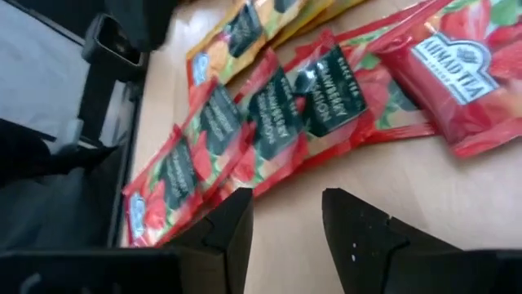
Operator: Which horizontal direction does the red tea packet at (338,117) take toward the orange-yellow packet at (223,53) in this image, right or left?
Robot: left
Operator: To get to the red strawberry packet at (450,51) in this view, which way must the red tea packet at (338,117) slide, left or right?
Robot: right
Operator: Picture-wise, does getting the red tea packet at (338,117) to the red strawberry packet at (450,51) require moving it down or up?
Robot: up
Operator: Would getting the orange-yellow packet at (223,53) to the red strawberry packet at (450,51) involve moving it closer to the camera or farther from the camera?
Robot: closer
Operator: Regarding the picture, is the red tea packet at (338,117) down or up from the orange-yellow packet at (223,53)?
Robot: down
